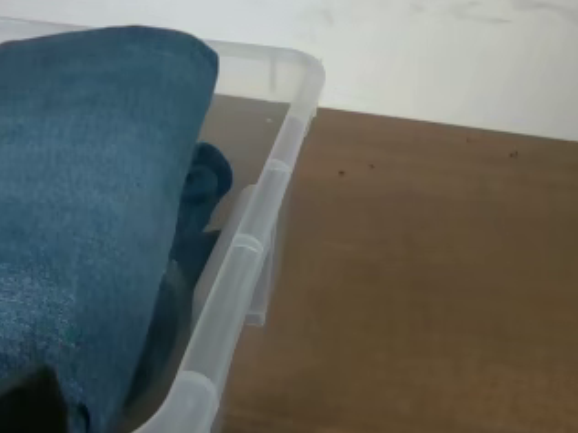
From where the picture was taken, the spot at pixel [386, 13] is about 561 mm away.
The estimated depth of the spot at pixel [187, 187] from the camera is 308 mm.
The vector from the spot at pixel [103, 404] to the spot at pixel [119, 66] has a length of 167 mm.
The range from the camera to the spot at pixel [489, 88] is 575 mm.
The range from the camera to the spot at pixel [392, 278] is 390 mm.
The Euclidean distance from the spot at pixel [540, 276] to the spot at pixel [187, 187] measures 248 mm.
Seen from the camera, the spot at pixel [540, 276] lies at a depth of 397 mm.
